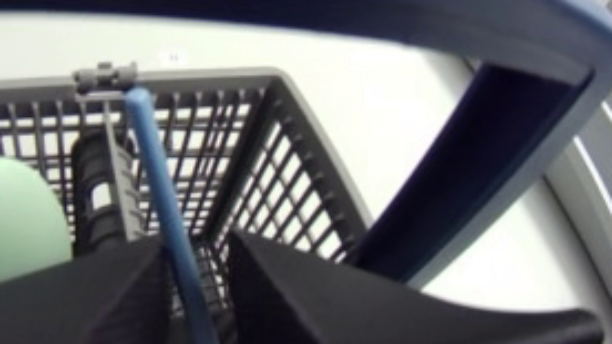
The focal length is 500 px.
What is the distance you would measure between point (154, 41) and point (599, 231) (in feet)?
1.13

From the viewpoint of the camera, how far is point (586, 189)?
1.061 ft

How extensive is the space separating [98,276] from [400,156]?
0.28 metres

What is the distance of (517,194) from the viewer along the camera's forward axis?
84 millimetres

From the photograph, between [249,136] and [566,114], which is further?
[249,136]

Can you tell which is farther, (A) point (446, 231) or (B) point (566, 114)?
(A) point (446, 231)

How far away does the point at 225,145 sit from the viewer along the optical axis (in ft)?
0.58

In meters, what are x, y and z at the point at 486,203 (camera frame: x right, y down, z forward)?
(0.031, 0.006, 0.081)

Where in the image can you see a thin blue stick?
(158, 174)

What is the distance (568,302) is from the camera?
30.7cm

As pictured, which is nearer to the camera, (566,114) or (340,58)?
(566,114)

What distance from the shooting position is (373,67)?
37.5 centimetres

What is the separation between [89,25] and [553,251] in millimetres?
360

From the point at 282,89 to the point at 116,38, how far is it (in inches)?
7.73

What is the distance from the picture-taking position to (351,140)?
32.1cm

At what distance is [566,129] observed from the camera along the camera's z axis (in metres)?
0.07

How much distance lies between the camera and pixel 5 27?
0.28 meters

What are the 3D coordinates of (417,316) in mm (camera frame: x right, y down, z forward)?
(13, 17, 56)

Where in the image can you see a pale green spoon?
(5, 223)
